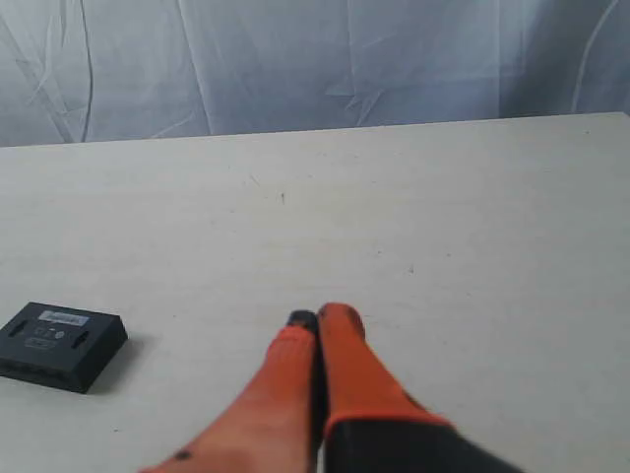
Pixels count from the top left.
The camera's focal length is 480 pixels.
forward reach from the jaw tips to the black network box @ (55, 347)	7 inches
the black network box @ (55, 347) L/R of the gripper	Left
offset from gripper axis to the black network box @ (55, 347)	7 inches to the left / 5 inches down
